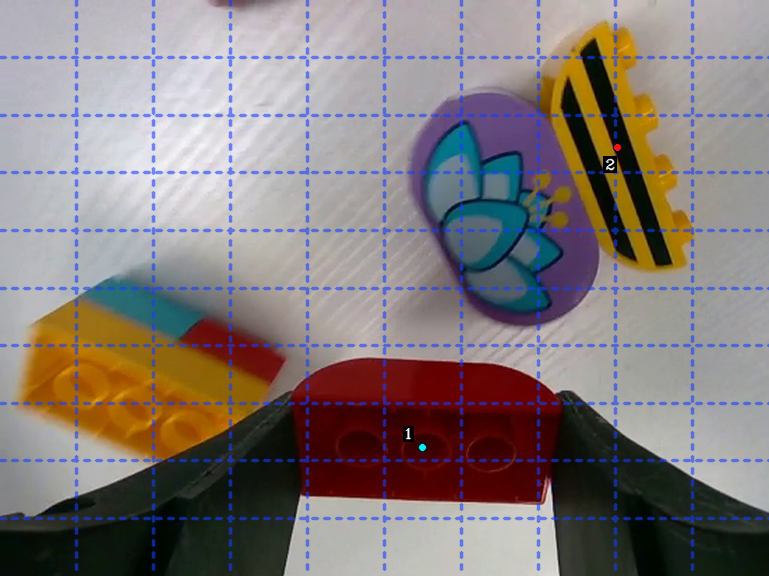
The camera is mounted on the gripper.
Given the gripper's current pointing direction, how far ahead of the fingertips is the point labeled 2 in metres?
0.037
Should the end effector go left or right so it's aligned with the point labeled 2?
right
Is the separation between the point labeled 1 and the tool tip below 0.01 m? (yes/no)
No.
